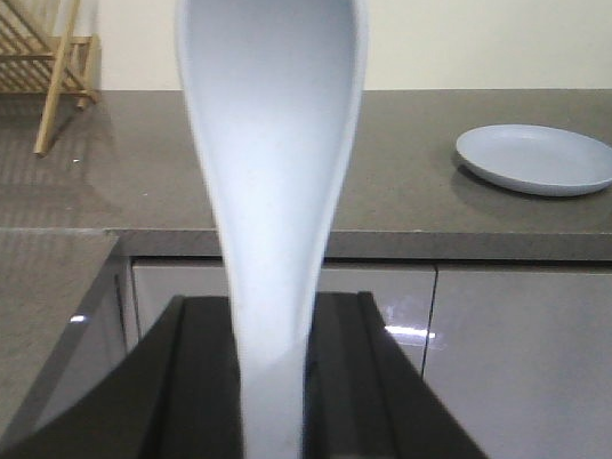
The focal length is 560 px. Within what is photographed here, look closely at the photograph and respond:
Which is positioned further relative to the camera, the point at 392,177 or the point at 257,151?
the point at 392,177

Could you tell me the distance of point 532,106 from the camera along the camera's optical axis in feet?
3.636

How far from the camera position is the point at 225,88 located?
11.3cm

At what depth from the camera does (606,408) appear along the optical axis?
0.858 m

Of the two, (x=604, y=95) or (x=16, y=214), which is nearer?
(x=16, y=214)

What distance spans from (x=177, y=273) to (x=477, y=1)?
2.719 ft

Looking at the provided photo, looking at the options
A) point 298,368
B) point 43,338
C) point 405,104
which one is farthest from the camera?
point 405,104

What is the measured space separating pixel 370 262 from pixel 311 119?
0.638 m

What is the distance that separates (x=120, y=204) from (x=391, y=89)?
0.687 meters

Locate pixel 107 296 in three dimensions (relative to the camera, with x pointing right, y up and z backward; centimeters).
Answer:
(-23.9, -8.1, -67.6)

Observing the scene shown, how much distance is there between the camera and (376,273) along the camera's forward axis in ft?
2.431

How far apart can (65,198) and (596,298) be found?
71.8 centimetres

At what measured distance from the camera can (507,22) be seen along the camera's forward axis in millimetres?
1154

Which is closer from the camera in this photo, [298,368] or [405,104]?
[298,368]

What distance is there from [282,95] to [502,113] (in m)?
1.046

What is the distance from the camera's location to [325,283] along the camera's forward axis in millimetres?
748

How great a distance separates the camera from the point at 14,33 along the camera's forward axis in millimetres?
856

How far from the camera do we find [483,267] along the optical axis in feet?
2.438

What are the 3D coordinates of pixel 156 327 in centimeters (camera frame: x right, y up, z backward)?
(-2.7, -1.7, -10.1)

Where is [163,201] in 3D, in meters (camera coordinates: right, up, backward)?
(-0.195, 0.038, -0.761)

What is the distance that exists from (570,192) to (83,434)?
78.7 cm

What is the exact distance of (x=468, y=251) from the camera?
2.357ft

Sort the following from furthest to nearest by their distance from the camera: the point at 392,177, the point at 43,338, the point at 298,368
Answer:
1. the point at 392,177
2. the point at 43,338
3. the point at 298,368
